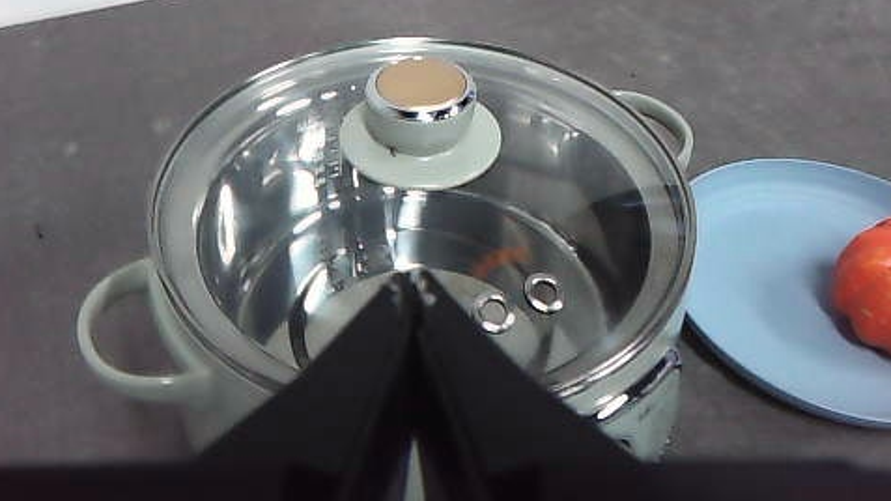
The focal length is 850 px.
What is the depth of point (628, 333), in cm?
32.0
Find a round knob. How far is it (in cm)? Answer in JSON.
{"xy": [421, 100], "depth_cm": 33.6}
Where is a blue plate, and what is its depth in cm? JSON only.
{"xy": [777, 219], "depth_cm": 54.5}
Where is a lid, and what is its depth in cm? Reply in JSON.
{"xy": [479, 165], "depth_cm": 34.7}
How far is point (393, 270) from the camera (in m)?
0.423
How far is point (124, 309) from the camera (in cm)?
50.0
